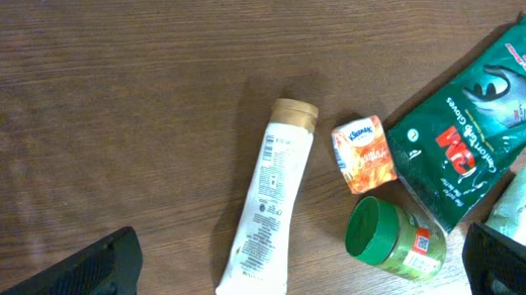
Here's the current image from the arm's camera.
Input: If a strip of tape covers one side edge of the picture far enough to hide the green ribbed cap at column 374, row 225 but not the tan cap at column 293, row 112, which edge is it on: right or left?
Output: Right.
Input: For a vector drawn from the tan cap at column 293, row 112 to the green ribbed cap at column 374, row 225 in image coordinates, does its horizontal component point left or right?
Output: Right.
